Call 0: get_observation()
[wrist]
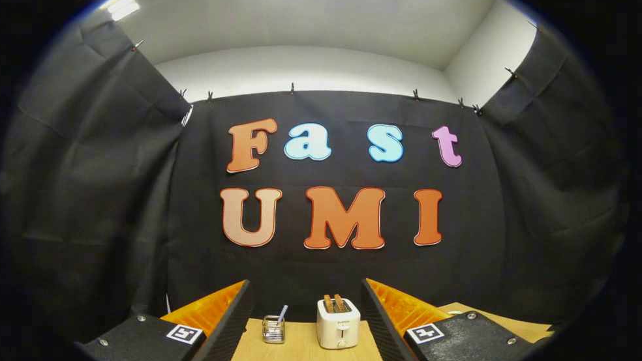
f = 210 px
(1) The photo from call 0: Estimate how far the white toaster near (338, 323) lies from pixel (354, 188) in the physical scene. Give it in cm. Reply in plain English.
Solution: Straight line: 60.7 cm.
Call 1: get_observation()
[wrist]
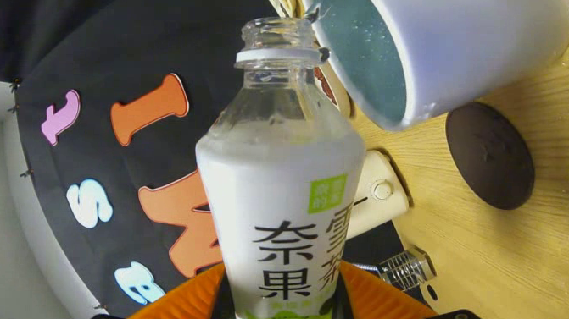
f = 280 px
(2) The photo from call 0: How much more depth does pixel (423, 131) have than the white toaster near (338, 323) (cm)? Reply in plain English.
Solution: 63.1 cm.
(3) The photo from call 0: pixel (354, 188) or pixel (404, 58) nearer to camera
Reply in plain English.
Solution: Pixel (354, 188) is nearer the lens.
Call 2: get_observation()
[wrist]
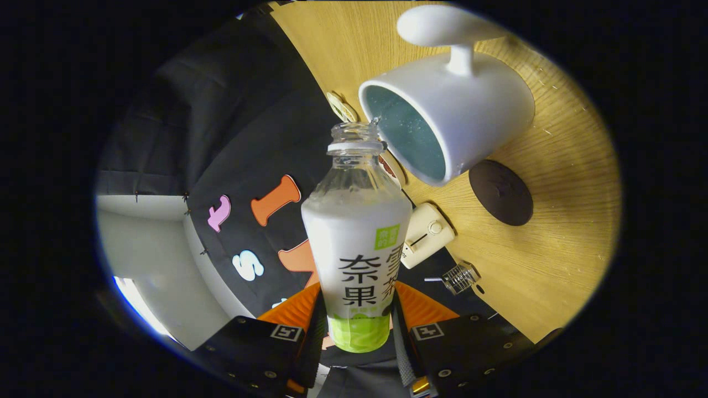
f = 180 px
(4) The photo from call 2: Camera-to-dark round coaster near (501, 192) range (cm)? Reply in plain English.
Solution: 18.9 cm.
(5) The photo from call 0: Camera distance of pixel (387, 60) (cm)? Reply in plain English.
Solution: It's roughly 245.8 cm from the lens.
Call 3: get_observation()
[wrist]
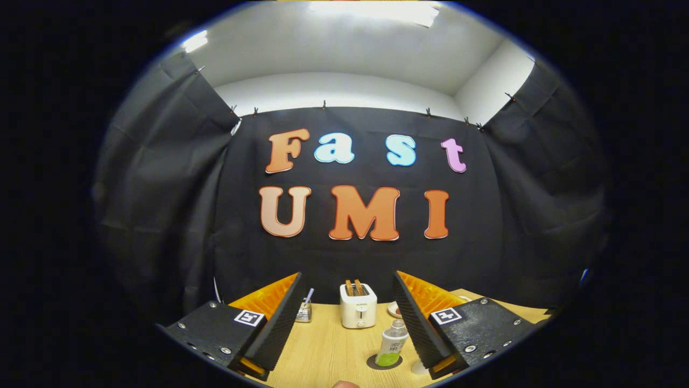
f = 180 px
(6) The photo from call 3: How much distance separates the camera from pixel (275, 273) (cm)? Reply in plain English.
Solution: 75.7 cm or so.
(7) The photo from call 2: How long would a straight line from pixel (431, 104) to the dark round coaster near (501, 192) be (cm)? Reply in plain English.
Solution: 20.5 cm or so.
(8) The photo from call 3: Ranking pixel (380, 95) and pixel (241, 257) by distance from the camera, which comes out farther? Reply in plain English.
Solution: Pixel (380, 95), I'd say.
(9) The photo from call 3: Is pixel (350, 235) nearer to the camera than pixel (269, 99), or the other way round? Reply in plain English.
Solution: Pixel (350, 235) is nearer the lens.
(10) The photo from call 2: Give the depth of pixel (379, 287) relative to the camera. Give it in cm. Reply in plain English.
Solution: 9.5 cm or so.
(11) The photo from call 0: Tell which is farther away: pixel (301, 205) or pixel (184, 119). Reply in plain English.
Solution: Looks like pixel (184, 119).
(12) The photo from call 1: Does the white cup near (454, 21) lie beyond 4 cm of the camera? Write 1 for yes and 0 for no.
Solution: 1
